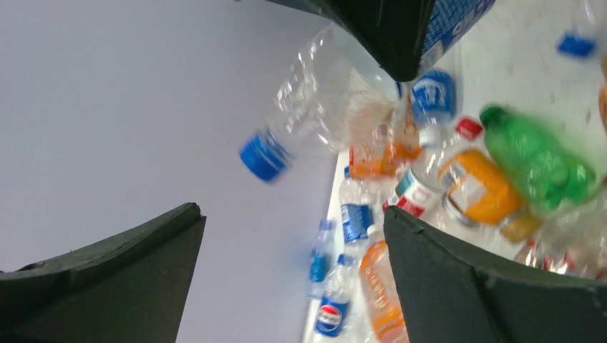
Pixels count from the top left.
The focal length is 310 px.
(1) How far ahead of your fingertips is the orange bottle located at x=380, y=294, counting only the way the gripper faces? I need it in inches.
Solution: 3.2 in.
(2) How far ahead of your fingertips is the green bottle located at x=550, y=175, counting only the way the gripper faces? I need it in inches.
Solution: 4.0 in.
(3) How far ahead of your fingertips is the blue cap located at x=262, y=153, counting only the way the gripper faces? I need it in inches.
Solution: 2.2 in.
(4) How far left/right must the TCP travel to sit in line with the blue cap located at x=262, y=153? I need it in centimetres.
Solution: About 2.1 cm to the left, I think.
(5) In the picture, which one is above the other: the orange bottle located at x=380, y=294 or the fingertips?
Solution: The fingertips appear above the orange bottle located at x=380, y=294 in the picture.
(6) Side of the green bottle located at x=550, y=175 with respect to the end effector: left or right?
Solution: Right!
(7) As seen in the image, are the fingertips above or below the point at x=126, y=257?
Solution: In the image, the fingertips are above the point at x=126, y=257.
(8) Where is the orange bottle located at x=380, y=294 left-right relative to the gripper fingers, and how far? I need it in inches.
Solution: Probably 5.0 in to the right.
